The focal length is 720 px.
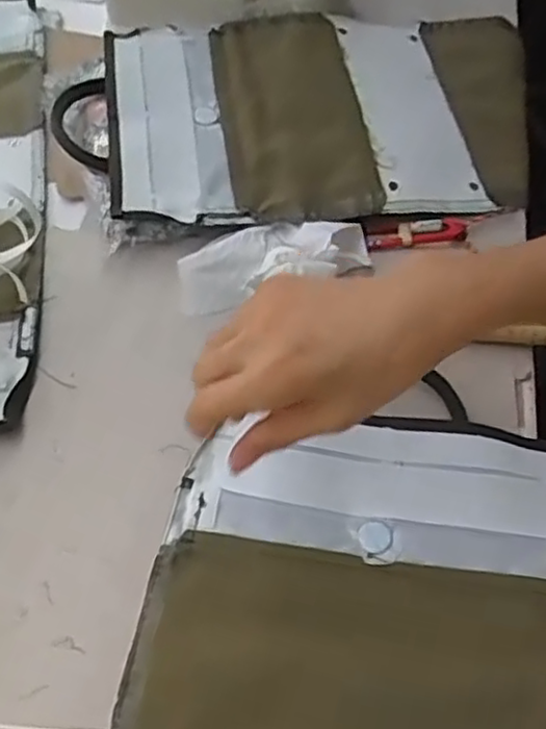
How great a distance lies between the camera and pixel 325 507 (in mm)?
441

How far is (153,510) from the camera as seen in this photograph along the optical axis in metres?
0.451

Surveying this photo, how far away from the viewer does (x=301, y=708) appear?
0.375m

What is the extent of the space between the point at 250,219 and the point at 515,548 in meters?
0.318

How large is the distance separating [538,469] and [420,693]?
156 millimetres

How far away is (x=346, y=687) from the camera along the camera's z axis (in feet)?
1.244

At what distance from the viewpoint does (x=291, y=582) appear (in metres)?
0.416

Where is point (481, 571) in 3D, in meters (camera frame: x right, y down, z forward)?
(0.120, 0.120, 0.412)

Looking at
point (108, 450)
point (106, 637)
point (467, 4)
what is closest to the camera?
point (106, 637)

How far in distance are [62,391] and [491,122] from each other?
1.475 ft

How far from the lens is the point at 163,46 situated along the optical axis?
682mm

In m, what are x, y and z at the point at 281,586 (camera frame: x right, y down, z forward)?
(0.005, 0.128, 0.415)

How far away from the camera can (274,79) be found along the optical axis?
2.159 ft

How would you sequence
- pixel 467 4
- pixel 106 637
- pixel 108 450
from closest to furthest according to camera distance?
pixel 106 637, pixel 108 450, pixel 467 4

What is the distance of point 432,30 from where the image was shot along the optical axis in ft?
2.374

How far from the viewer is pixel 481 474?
44.2cm

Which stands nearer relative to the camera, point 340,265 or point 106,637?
point 106,637

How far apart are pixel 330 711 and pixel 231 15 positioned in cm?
65.6

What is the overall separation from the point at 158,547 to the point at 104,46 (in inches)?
19.39

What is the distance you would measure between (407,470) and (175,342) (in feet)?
0.643

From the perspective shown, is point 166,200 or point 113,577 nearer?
point 113,577

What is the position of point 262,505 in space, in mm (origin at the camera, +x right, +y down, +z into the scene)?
(-6, 86, 442)

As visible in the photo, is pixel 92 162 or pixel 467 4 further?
pixel 467 4
